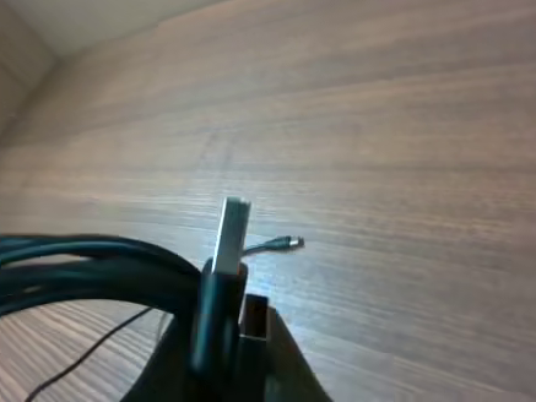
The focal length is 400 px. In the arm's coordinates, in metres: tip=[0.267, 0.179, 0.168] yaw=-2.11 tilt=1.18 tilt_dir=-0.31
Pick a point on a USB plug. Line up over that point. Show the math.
USB plug: pixel (233, 229)
Where the gripper would land: below the picture
Gap right in the picture ≈ 0.014 m
Gap up in the picture ≈ 0.010 m
Picture right, in the arm's axes = (cos(yaw), sin(yaw)) = (cos(-2.11), sin(-2.11)) = (-0.513, -0.858)
Picture up, in the arm's axes = (-sin(yaw), cos(yaw)) = (0.858, -0.513)
Move = gap right * picture right + gap up * picture up = 0.014 * (-0.513, -0.858) + 0.010 * (0.858, -0.513) = (0.001, -0.017) m
New position = tip + move = (0.267, 0.179) + (0.001, -0.017) = (0.268, 0.162) m
Length of the move = sqrt(0.001^2 + (-0.017)^2) = 0.017 m
Lined up before the move (within 0.02 m)? 0.017 < 0.02, so yes
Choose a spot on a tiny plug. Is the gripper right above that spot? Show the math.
Tiny plug: pixel (282, 245)
Where the gripper would land: below the picture
Gap right in the picture ≈ -0.056 m
Gap up in the picture ≈ 0.130 m
Picture right, in the arm's axes = (cos(yaw), sin(yaw)) = (cos(-2.11), sin(-2.11)) = (-0.513, -0.858)
Picture up, in the arm's axes = (-sin(yaw), cos(yaw)) = (0.858, -0.513)
Move = gap right * picture right + gap up * picture up = -0.056 * (-0.513, -0.858) + 0.130 * (0.858, -0.513) = (0.140, -0.019) m
New position = tip + move = (0.267, 0.179) + (0.140, -0.019) = (0.407, 0.160) m
Length of the move = sqrt(0.140^2 + (-0.019)^2) = 0.141 m
Lined up (within 0.02 m)? 0.141 >= 0.02, so no
